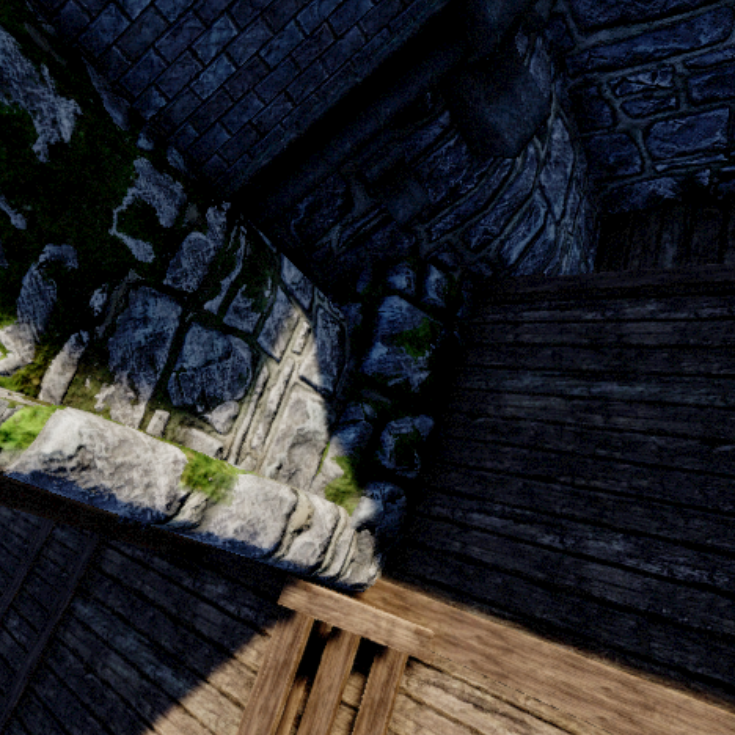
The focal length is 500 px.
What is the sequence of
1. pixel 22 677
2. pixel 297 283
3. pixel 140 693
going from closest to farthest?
pixel 297 283
pixel 140 693
pixel 22 677

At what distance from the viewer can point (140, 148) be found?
2.69 metres

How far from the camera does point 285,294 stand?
3529 millimetres

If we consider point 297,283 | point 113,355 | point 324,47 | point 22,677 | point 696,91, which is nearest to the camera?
point 113,355

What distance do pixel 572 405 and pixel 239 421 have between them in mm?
2456

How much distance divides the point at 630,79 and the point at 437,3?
11.5 ft

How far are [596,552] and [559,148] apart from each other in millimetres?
4271

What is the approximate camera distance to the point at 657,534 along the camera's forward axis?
10.4 feet

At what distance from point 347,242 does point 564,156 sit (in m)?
3.02

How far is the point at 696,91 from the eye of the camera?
525 centimetres

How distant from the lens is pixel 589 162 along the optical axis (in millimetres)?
6395

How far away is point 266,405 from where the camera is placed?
11.1 feet

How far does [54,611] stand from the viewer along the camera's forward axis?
5008mm

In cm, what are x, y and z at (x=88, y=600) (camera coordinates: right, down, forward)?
(-273, 228, 486)

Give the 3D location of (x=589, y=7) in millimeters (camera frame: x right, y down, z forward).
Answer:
(2128, -3471, 4854)

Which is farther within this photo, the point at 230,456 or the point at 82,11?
the point at 230,456

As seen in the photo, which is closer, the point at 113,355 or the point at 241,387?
the point at 113,355

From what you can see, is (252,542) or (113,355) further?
(252,542)

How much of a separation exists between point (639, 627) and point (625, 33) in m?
5.26

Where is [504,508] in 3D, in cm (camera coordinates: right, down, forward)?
(100, 103, 374)

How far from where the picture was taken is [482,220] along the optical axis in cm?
467

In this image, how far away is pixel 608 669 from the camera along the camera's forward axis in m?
2.95

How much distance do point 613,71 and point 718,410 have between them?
3942mm
